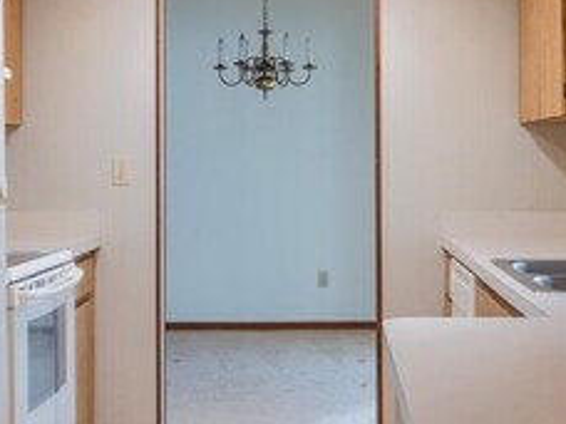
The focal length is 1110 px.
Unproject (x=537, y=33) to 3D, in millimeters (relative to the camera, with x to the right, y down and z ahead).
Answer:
(942, -661, 4063)

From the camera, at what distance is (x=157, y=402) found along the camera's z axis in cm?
459

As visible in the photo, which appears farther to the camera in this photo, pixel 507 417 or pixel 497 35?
pixel 497 35

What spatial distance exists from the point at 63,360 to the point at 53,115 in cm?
120

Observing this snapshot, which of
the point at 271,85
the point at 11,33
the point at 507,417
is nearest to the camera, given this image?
the point at 507,417

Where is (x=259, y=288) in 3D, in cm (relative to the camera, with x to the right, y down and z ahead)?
(-16, 54, 778)

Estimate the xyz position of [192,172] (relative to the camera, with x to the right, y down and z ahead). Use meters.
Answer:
(-0.62, -0.27, 7.74)

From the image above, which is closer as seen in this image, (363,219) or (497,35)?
(497,35)

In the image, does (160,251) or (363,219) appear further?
(363,219)

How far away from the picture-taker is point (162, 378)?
463 centimetres

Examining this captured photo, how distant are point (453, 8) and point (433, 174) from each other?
69cm

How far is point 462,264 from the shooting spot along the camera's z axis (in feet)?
12.6

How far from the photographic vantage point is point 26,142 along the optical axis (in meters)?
4.61

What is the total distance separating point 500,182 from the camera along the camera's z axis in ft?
14.9

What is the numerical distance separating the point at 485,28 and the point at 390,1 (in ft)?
1.32

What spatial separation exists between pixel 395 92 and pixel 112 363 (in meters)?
1.61

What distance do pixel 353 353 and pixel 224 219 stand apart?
4.82 ft

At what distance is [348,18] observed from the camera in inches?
300

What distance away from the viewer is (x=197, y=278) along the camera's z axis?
7808 mm

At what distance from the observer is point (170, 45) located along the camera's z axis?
7.74m

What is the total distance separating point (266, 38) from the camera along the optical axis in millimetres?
7107

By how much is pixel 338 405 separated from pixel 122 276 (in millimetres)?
1397

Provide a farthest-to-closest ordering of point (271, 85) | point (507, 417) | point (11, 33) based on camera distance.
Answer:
point (271, 85) → point (11, 33) → point (507, 417)
